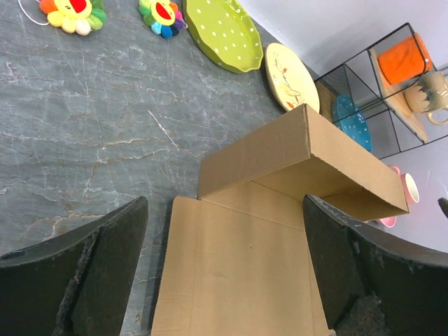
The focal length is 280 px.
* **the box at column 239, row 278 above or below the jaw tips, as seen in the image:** Below.
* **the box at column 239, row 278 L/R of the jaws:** Right.
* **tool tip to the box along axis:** 4.6 centimetres.
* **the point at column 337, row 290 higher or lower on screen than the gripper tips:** Lower.
